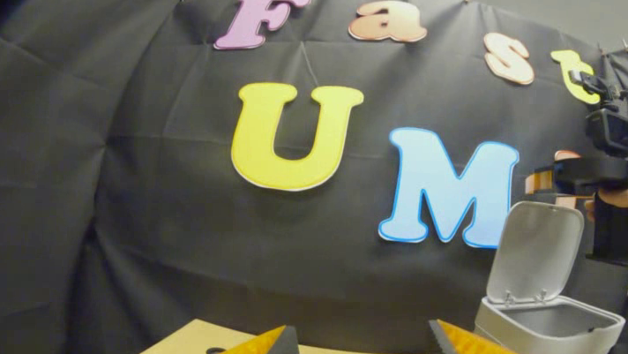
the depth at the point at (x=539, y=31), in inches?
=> Approximately 31.9 in.
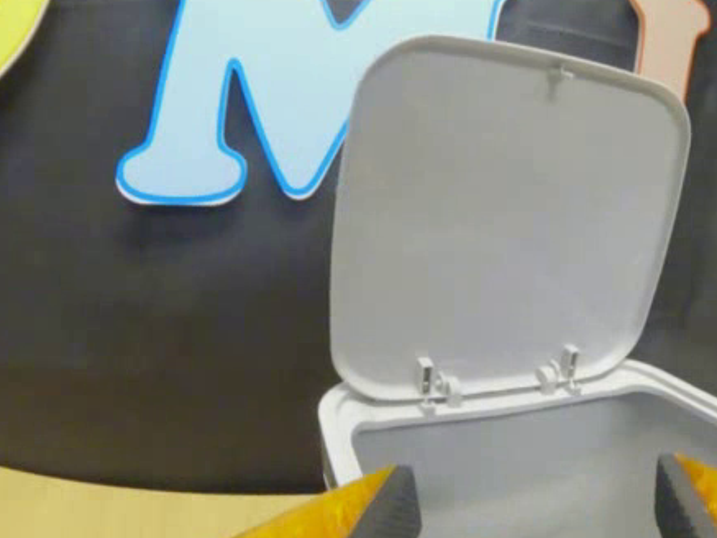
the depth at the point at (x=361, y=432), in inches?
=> Approximately 10.8 in.
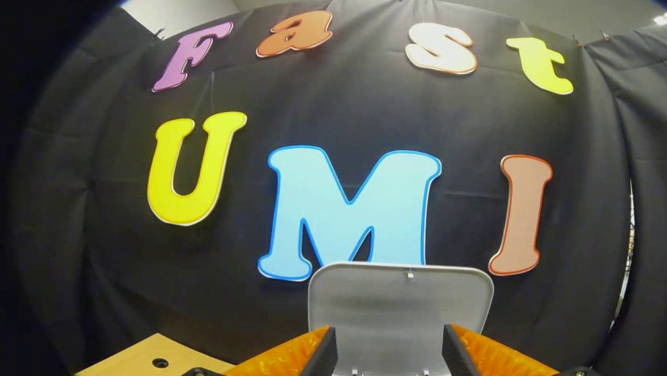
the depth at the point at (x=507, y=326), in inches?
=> Approximately 16.2 in.
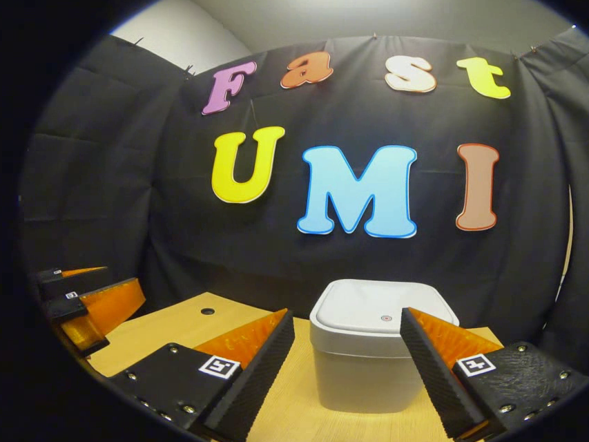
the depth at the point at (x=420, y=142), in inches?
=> Approximately 20.8 in.
